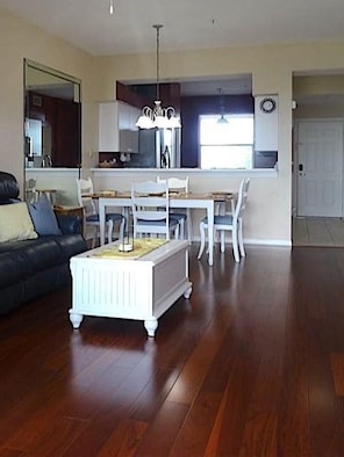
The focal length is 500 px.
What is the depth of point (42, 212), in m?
4.39
